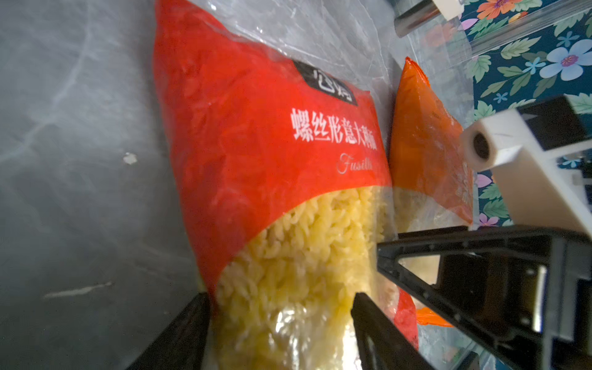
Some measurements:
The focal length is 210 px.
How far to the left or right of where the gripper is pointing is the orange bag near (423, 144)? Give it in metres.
right: 0.153 metres
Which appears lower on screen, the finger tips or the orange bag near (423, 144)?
the finger tips
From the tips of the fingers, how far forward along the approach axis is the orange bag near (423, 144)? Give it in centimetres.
15.5 centimetres
